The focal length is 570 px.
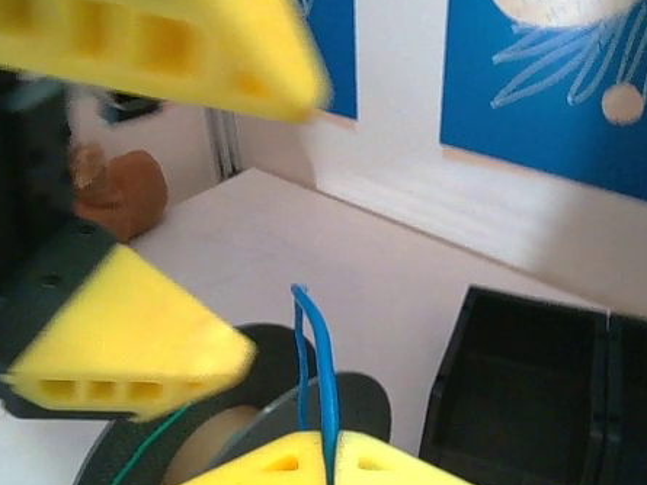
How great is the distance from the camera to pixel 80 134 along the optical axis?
0.77 m

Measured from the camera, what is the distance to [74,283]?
6.82 inches

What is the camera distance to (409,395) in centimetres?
52.5

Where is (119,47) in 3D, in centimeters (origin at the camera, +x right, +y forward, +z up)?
(-3.4, 9.5, 3.2)

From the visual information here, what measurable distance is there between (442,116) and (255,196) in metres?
0.32

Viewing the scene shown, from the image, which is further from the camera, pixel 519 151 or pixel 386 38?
pixel 386 38

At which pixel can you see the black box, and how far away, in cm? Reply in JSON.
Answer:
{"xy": [618, 420], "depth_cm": 39.4}

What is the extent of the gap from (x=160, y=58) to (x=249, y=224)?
0.70 meters

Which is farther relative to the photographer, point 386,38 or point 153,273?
point 386,38

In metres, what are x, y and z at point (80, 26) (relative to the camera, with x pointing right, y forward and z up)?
(-0.039, 0.092, 0.035)

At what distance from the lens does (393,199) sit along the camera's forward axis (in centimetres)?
76.9

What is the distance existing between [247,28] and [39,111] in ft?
0.29

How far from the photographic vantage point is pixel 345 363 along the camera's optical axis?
564 mm

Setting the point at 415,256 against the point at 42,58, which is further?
the point at 415,256

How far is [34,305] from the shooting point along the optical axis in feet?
0.54

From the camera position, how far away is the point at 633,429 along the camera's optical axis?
0.47m

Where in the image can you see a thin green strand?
(127,466)

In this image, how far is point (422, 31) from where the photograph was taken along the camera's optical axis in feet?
2.05

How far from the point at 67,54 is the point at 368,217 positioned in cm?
70.9
